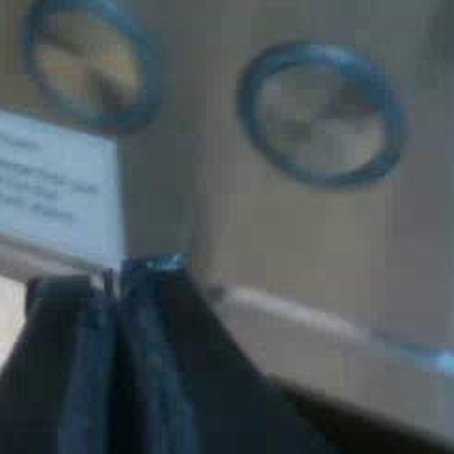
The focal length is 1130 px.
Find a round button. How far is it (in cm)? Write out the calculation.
Location: (320, 110)
Edge pixels: (262, 53), (382, 173)
Apparent size = √((382 - 262)² + (173 - 53)²) = 170 px
Physical size ≈ 2.0 cm
Depth = focal length × physical size / apparent size = 1130 × 2.0 / 170 = 13.3 cm
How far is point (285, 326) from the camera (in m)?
0.16
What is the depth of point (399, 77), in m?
0.12
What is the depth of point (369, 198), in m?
0.14
